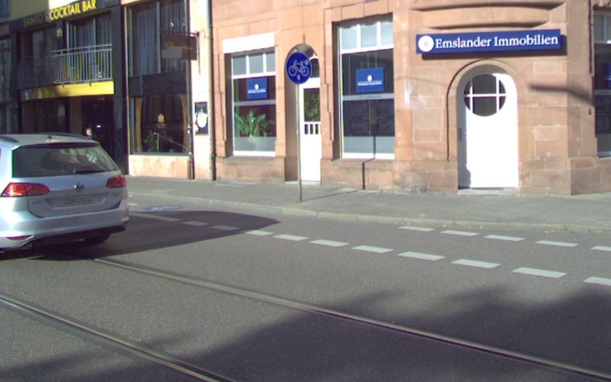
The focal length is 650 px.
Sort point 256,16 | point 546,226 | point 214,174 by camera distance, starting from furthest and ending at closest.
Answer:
point 214,174 > point 256,16 > point 546,226

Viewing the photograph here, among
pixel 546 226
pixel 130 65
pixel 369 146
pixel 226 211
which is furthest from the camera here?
pixel 130 65

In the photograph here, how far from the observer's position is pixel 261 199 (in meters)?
12.5

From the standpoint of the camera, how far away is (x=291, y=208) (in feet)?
37.2

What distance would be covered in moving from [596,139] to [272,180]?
6979 millimetres

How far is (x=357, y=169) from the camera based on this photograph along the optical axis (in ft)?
44.1

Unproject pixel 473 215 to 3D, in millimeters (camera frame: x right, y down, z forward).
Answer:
(2645, 364, 10252)

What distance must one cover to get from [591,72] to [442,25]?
3.00 m

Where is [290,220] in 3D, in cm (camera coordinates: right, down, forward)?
(-24, 45, 1060)

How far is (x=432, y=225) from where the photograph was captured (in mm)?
9836

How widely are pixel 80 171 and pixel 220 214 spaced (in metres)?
4.80

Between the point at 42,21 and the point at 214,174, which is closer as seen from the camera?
the point at 214,174

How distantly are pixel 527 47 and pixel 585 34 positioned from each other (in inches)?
49.6

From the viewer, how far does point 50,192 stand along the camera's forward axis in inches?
251

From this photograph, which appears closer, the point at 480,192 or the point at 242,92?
the point at 480,192

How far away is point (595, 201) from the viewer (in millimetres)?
11365

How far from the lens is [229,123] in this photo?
16.4m

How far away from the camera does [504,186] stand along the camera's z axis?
12619mm

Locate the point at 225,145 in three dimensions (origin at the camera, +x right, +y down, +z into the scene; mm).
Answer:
(-1986, -1130, 16340)

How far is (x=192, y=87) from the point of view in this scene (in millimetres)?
16811

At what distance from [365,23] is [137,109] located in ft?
28.0

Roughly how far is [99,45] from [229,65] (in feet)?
21.0

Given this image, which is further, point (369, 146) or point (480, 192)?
point (369, 146)
